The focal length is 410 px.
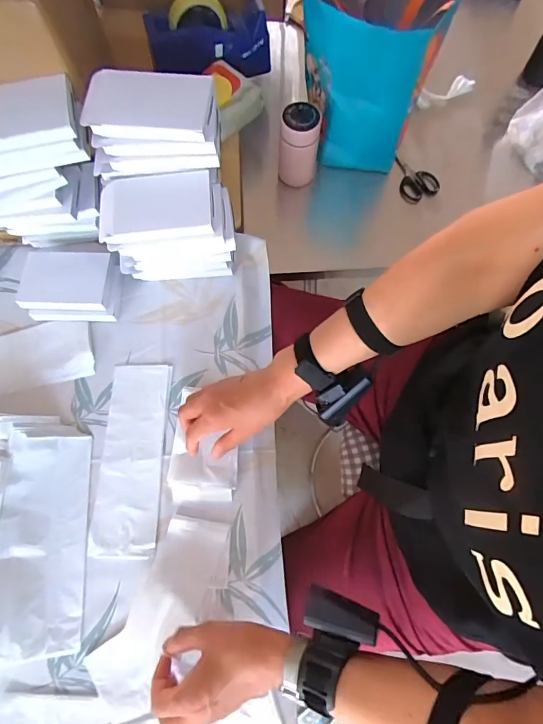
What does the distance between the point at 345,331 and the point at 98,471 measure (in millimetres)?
378

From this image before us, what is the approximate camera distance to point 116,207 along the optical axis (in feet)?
1.809

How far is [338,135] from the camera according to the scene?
2.357 feet

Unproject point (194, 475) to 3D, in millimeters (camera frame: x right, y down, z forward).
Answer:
(-99, 147, 530)

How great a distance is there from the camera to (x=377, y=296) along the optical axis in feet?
1.268

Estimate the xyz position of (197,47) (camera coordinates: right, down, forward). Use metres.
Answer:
(-0.132, -0.564, 0.722)

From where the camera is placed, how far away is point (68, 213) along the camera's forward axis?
0.597 metres

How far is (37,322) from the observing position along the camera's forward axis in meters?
0.610

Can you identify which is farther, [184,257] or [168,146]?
[184,257]

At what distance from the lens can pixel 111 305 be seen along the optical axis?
60.5 centimetres

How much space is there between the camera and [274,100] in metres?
0.804

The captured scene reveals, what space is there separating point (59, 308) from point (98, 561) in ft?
1.139

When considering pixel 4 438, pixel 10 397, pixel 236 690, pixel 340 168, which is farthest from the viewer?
pixel 340 168

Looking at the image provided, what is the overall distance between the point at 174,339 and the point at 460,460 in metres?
0.424

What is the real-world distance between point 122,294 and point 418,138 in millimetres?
648

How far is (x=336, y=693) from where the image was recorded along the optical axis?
1.172 ft

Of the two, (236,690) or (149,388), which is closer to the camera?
(236,690)

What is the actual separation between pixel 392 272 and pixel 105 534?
0.467m

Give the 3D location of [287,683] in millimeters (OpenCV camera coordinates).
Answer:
(14, 292, 374)

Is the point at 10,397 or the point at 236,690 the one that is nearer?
the point at 236,690

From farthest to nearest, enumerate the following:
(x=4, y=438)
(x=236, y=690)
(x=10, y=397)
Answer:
(x=10, y=397), (x=4, y=438), (x=236, y=690)

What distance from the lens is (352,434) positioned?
64.2 cm

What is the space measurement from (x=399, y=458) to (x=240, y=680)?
0.267 meters
